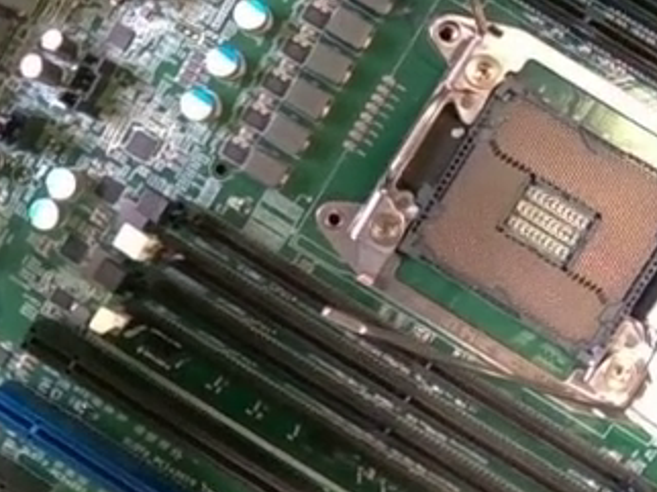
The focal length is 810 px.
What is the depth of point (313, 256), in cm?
21.3
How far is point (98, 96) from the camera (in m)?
0.213
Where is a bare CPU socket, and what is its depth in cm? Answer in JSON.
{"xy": [541, 209], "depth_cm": 20.8}
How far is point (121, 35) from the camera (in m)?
0.213
